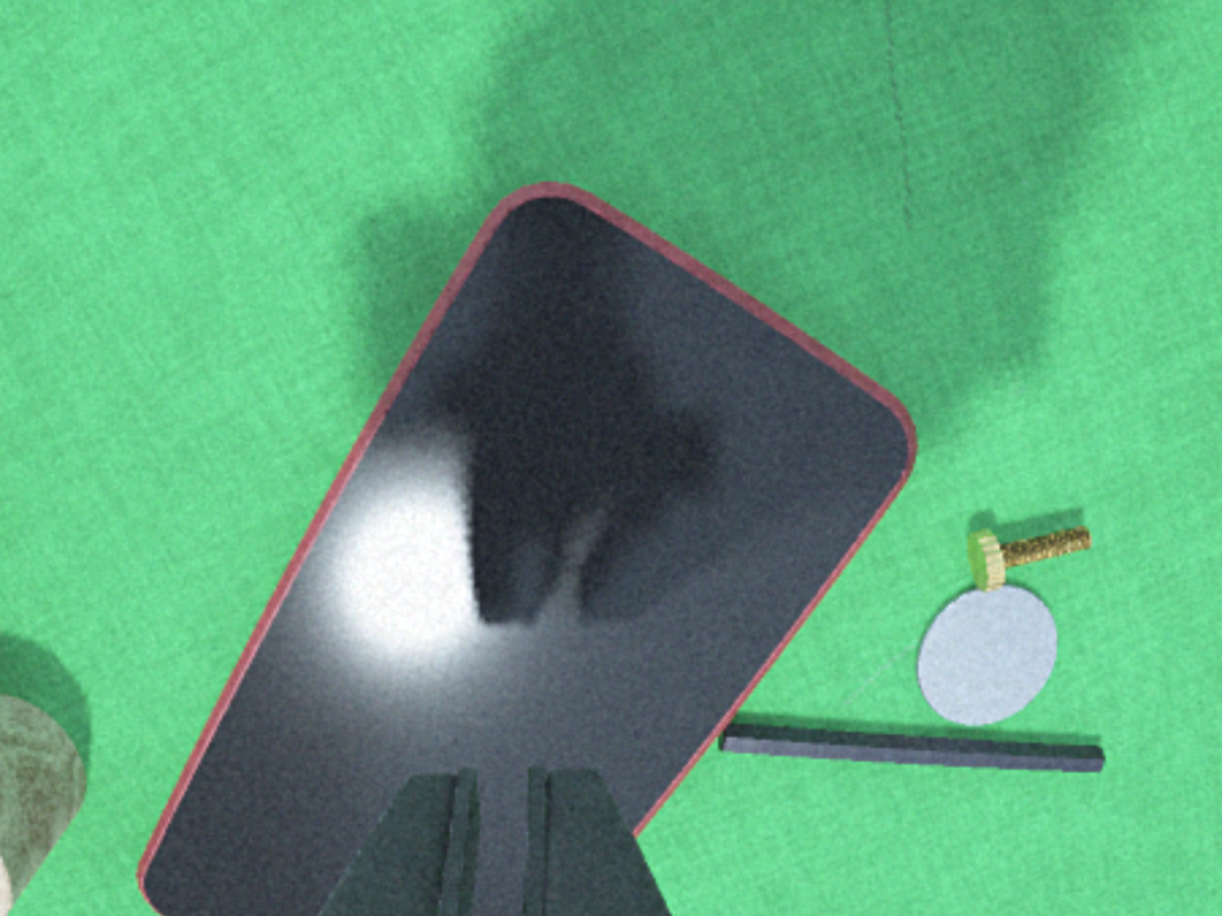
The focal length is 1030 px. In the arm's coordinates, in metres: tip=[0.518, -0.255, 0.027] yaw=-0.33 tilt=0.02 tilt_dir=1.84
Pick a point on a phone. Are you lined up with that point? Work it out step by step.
Phone: at (529, 575)
Where the gripper would land: (517, 675)
Error right in the picture ≈ 0.003 m
Error up in the picture ≈ 0.016 m
Picture right, in the arm's axes = (cos(yaw), sin(yaw)) = (cos(-0.33), sin(-0.33)) = (0.946, -0.324)
Picture up, in the arm's axes = (-sin(yaw), cos(yaw)) = (0.324, 0.946)
Move = error right × picture right + error up × picture up = 0.003 × (0.946, -0.324) + 0.016 × (0.324, 0.946) = (0.008, 0.014) m
Target = tip + move = (0.518, -0.255) + (0.008, 0.014) = (0.526, -0.241) m
Distance to move = √(0.008² + 0.014²) = 0.016 m
Lined up (within 0.02 m)? 0.016 < 0.02, so yes
